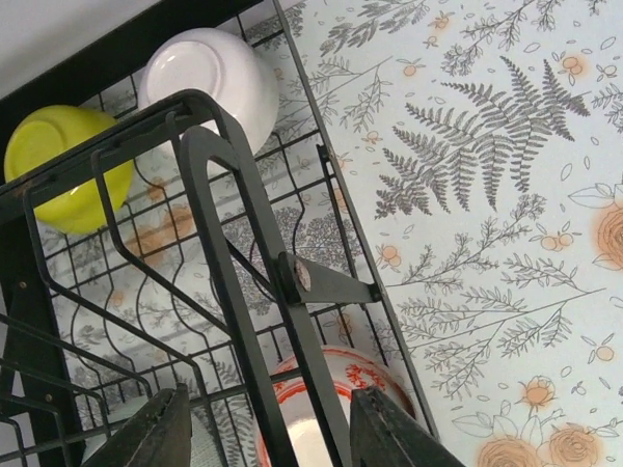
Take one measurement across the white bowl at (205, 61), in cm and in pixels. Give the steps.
Physical size ≈ 9.7 cm
Opposite edges: (152, 57), (277, 108)
Apparent size = √((277 - 152)² + (108 - 57)²) = 135 px
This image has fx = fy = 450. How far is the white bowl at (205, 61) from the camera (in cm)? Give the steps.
Distance = focal length · physical size / apparent size = 450 · 9.7 / 135 = 32.3 cm
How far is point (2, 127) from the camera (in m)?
0.396
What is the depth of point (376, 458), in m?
0.073
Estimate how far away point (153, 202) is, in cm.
40.5
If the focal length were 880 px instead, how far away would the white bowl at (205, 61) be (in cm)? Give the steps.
Distance = focal length · physical size / apparent size = 880 · 9.7 / 135 = 63.2 cm
